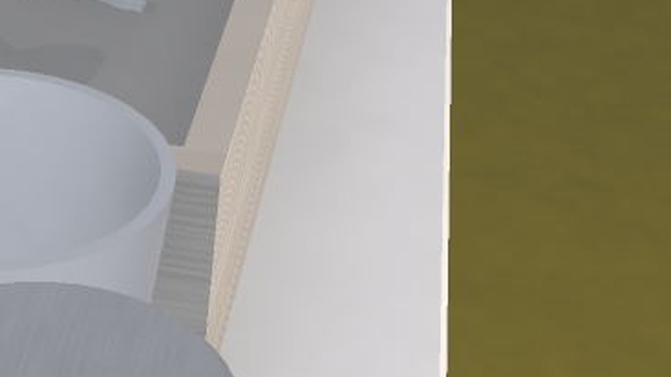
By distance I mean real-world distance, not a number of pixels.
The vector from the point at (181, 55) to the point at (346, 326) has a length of 150 mm.
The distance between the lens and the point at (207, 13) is 696 mm.
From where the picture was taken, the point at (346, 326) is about 552 mm away.
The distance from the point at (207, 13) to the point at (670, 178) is 1814 mm.
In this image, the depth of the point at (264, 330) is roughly 546 mm.
